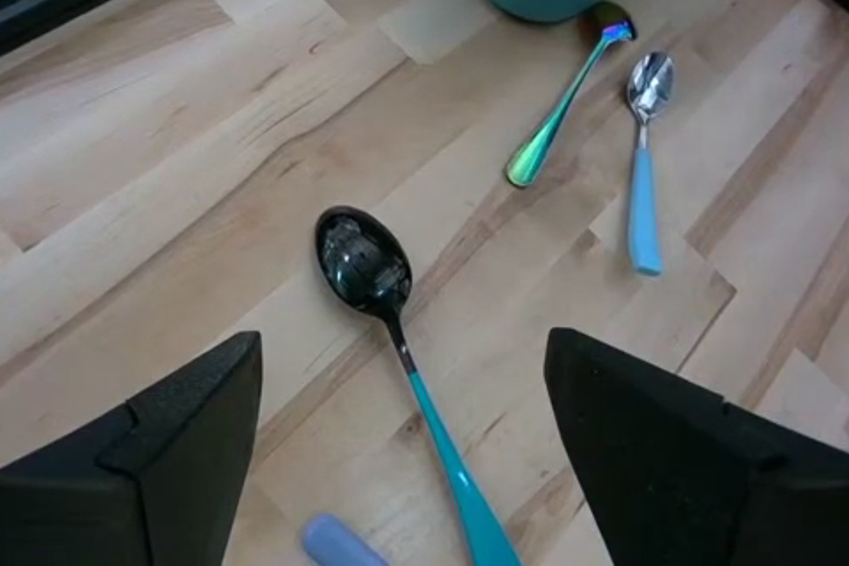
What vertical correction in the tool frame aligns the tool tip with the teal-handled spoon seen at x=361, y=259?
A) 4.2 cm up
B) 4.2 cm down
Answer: B) 4.2 cm down
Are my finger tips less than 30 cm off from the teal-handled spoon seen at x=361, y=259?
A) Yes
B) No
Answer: A) Yes
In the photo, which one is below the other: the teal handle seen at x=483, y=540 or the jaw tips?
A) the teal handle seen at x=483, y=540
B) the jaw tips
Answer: A) the teal handle seen at x=483, y=540
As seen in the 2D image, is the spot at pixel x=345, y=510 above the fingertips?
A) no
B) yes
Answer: A) no
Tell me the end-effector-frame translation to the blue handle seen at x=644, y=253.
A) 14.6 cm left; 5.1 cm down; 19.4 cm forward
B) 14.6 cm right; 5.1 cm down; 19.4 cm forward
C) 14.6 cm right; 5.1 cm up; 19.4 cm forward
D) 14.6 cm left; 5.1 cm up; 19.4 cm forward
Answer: B) 14.6 cm right; 5.1 cm down; 19.4 cm forward
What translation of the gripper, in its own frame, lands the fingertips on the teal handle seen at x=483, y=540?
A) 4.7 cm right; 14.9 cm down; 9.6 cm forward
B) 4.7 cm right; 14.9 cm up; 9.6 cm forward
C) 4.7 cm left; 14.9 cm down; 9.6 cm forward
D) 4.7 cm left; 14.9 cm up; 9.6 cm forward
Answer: A) 4.7 cm right; 14.9 cm down; 9.6 cm forward
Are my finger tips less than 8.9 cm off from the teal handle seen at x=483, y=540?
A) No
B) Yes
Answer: A) No
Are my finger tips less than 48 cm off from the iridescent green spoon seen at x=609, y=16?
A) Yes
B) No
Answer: A) Yes
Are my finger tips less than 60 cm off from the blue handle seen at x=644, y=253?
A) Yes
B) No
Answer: A) Yes
